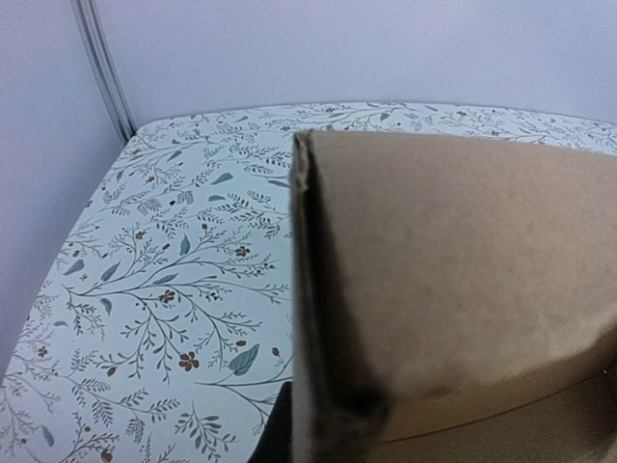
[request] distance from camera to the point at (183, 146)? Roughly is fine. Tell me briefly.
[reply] The estimated depth of the point at (183, 146) from the camera is 50 cm.
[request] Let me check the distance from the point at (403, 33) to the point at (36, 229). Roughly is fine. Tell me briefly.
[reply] The distance of the point at (403, 33) from the point at (36, 229) is about 64 cm.
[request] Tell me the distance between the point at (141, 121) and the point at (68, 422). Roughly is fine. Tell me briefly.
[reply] The distance separating the point at (141, 121) and the point at (68, 422) is roughly 56 cm.
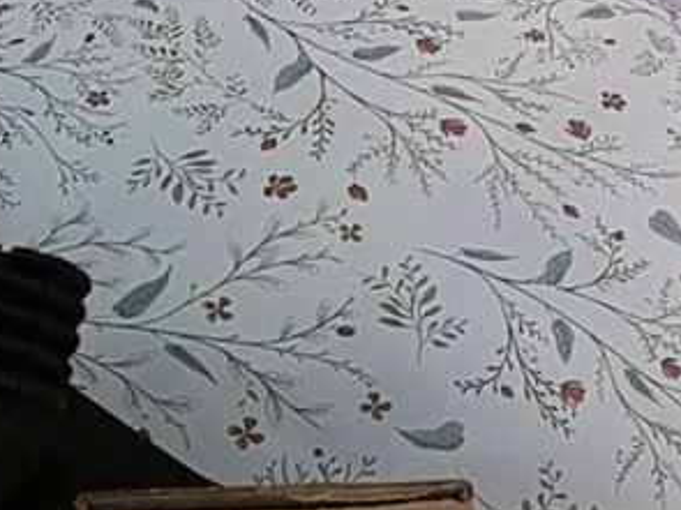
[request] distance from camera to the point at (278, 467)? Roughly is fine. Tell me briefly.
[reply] The estimated depth of the point at (278, 467) from the camera is 30 cm.
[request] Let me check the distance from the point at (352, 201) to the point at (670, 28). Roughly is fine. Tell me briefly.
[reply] The distance of the point at (352, 201) from the point at (670, 28) is about 29 cm.
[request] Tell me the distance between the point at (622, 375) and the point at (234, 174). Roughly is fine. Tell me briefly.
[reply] The distance separating the point at (622, 375) and the point at (234, 174) is roughly 21 cm.
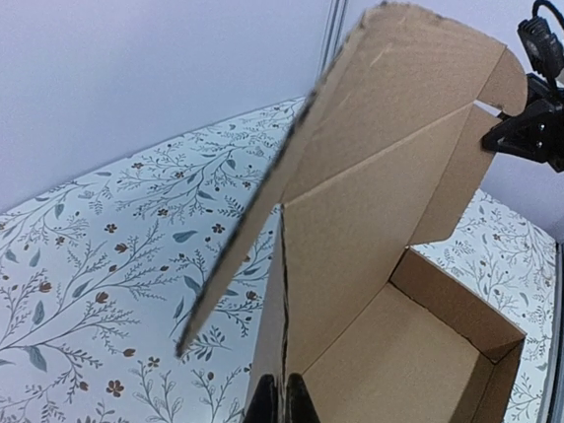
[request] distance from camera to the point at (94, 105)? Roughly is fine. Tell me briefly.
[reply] The estimated depth of the point at (94, 105) from the camera is 43 cm.
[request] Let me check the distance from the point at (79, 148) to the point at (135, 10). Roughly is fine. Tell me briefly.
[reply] The distance of the point at (79, 148) from the point at (135, 10) is about 22 cm.
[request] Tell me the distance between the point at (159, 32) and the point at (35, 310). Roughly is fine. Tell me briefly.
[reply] The distance separating the point at (159, 32) and the point at (35, 310) is roughly 42 cm.
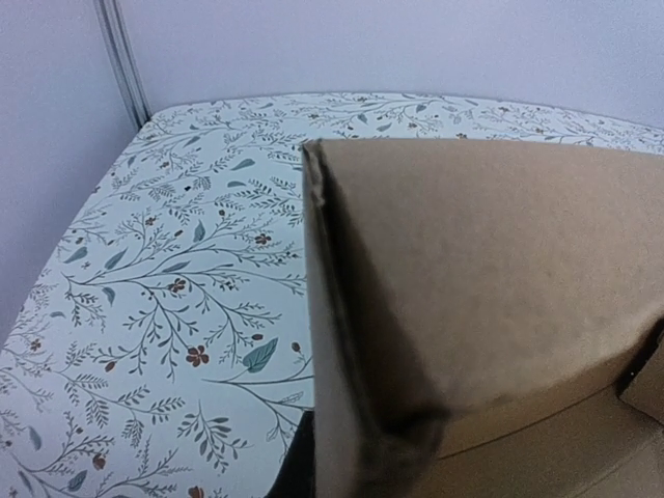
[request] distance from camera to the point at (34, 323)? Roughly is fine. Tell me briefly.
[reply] The estimated depth of the point at (34, 323) from the camera is 27 cm.
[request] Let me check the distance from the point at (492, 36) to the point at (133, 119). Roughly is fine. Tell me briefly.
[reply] The distance of the point at (492, 36) from the point at (133, 119) is about 64 cm.
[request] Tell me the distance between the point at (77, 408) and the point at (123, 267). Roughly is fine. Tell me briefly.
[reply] The distance separating the point at (77, 408) and the point at (123, 267) is roughly 15 cm.
